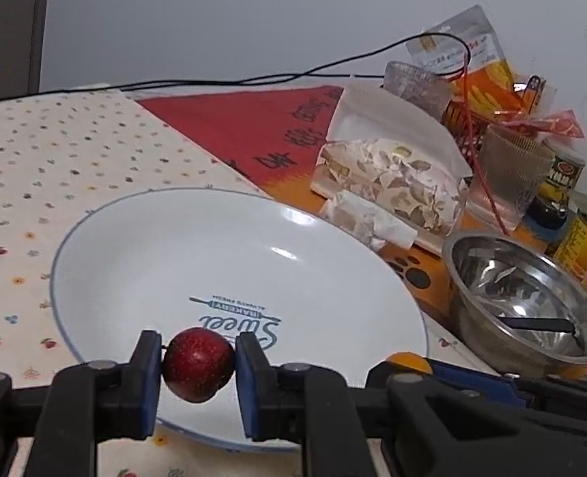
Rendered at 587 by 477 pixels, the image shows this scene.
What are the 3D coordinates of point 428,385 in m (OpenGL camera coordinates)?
(0.030, -0.031, -0.103)

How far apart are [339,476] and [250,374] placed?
5.6 centimetres

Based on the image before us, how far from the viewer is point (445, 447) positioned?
0.073 m

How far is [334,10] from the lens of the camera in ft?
2.959

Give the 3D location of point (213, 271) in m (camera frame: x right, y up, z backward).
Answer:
(-0.051, -0.022, -0.325)

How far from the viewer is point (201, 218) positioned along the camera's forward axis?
33.8cm

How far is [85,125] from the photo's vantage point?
48.3 centimetres

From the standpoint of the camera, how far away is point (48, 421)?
74 mm

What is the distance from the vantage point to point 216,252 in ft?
1.099

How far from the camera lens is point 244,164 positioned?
0.505 meters

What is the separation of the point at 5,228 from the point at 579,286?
0.448 m

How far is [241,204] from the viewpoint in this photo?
35.2cm

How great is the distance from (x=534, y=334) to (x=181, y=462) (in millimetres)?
286

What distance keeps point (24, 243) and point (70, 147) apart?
161mm

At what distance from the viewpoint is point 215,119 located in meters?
0.592

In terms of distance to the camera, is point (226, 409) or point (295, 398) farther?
point (226, 409)

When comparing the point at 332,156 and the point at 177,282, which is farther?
the point at 332,156

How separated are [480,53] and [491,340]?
541mm

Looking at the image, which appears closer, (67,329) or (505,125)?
(67,329)

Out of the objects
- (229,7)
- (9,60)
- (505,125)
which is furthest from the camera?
(9,60)

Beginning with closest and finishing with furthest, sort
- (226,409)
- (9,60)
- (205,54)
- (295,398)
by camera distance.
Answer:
(295,398)
(226,409)
(205,54)
(9,60)

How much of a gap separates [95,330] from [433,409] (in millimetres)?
188

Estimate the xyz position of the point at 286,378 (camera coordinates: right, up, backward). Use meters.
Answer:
(-0.001, -0.031, -0.112)
